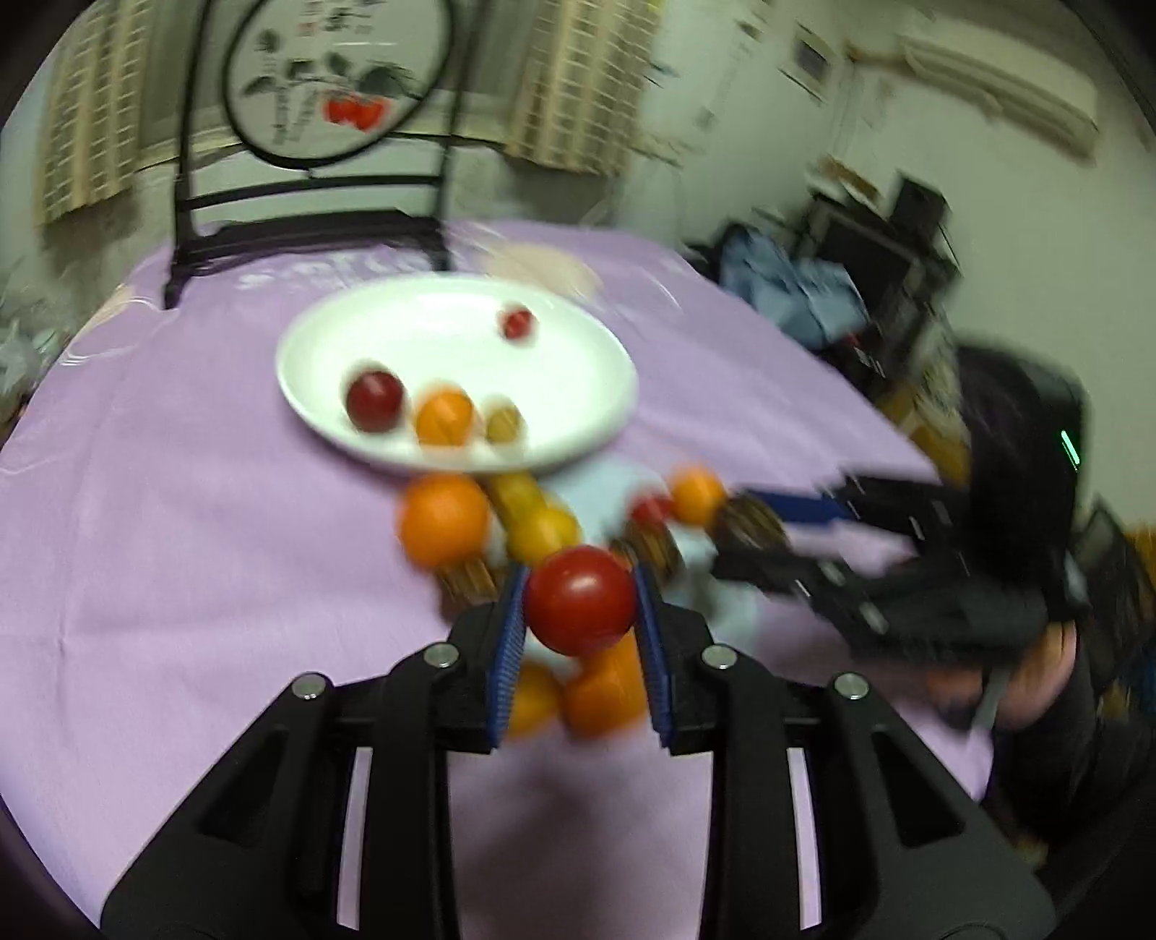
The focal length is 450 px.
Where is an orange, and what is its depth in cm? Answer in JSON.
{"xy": [443, 523], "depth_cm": 18.0}
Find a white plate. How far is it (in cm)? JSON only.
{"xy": [431, 327], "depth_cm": 35.5}
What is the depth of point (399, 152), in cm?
84.7
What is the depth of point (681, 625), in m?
0.089
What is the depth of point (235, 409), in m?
0.231
